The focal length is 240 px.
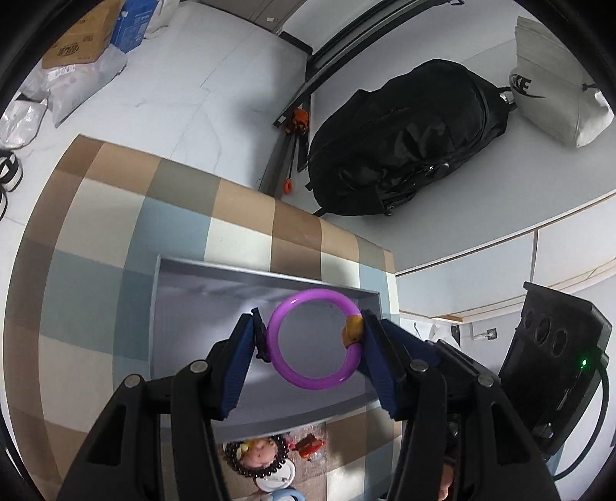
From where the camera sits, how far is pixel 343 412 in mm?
144

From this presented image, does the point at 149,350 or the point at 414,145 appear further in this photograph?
the point at 414,145

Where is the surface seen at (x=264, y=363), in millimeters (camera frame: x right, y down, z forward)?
(-36, 83, 183)

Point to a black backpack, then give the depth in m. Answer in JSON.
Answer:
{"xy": [397, 150], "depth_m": 0.357}

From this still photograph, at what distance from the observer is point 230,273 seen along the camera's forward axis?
0.133 metres

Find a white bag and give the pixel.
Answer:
(558, 100)

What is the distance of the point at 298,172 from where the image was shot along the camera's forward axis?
89.8 centimetres

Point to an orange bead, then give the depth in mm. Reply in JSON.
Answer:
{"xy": [353, 330], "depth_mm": 114}

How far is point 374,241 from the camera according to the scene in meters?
0.542

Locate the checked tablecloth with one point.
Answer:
(96, 239)

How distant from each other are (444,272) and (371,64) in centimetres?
91.0

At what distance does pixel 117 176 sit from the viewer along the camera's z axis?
141mm

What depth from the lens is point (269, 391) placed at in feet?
0.580

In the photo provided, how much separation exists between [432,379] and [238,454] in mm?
160

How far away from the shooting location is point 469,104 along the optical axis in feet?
0.835

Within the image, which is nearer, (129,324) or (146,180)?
(129,324)

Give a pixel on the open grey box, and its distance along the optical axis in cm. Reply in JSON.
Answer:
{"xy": [181, 308], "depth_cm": 15.3}

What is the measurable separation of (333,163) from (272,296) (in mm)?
363

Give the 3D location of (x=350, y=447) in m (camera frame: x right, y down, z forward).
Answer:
(0.049, 0.210, 0.206)

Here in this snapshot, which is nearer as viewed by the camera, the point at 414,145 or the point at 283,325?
the point at 283,325

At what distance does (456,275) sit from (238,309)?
20.16 inches

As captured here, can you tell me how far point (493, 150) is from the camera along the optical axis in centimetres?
32.0
